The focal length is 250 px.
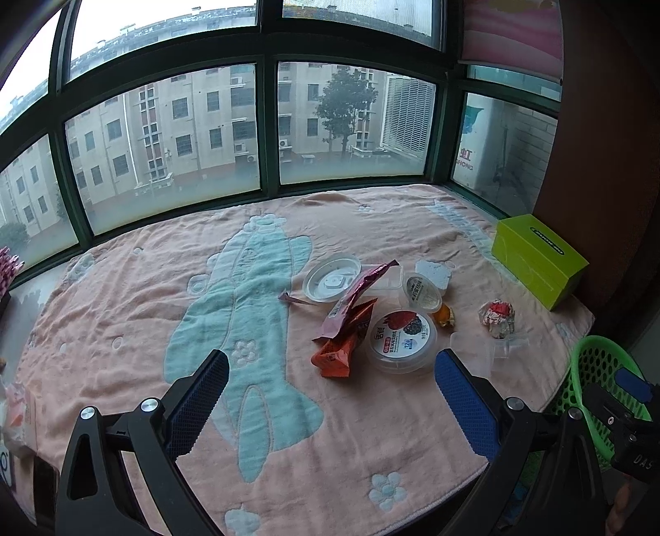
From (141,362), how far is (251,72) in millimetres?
671

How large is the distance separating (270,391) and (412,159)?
886 millimetres

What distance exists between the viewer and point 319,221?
0.572 metres

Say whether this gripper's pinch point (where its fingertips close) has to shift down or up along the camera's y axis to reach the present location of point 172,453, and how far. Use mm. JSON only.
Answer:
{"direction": "down", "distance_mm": 18}

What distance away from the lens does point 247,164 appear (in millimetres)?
627

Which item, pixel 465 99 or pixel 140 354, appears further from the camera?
pixel 465 99

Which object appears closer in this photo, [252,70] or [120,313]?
[120,313]

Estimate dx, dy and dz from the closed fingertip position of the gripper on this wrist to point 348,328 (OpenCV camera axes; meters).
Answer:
(0.021, 0.018, 0.142)

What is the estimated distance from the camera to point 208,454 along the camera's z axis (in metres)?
0.198

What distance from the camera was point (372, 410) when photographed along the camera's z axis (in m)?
0.251

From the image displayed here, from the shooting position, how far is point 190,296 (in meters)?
0.376

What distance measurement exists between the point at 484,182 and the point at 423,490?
3.929 feet

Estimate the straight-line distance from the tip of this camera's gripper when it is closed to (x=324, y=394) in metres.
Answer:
0.165

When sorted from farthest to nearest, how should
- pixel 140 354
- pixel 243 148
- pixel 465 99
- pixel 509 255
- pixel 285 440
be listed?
pixel 465 99 > pixel 243 148 > pixel 509 255 > pixel 140 354 > pixel 285 440

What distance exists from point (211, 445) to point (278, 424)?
8.0cm

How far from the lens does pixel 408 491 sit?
0.176 metres

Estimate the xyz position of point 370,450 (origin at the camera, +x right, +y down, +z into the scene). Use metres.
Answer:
(0.042, 0.173, 0.214)

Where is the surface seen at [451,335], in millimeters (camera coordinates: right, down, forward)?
(176, 79, 329)

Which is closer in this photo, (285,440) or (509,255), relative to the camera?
(285,440)

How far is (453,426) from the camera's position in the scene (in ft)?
0.746

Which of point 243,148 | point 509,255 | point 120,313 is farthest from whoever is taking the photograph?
point 243,148

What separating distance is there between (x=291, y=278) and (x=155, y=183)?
509mm

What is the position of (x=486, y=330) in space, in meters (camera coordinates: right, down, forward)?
(0.243, 0.077, 0.333)

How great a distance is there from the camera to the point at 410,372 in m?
0.287

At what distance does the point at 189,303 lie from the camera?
1.194 feet

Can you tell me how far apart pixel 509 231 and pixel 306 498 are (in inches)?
22.37

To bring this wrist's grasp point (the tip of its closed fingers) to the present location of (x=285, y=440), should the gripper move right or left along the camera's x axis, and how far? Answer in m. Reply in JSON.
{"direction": "left", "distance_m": 0.045}
